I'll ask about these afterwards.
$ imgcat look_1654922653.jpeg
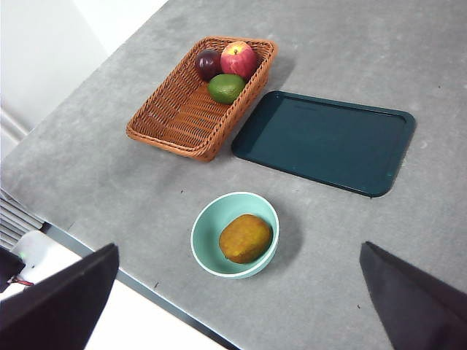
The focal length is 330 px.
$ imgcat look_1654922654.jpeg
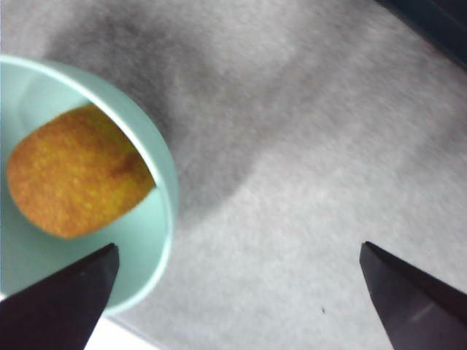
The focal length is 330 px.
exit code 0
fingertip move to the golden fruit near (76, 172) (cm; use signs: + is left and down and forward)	7.1, -2.2, 2.9
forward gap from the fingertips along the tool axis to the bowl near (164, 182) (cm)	1.4
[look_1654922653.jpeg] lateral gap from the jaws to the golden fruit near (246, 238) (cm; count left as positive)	-0.9
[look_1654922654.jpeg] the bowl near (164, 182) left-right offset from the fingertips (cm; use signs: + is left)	3.0
